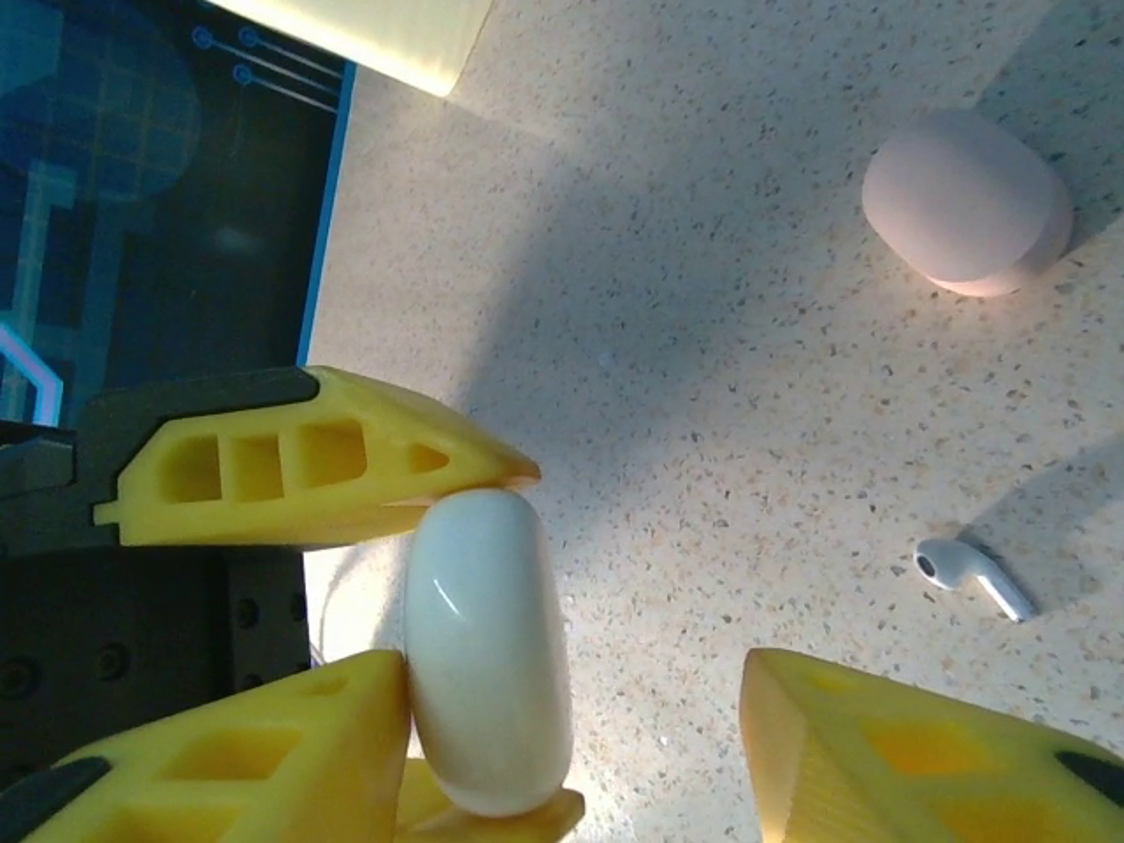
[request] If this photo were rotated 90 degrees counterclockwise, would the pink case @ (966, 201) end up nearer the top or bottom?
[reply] Top
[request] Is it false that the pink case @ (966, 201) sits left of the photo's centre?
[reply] Yes
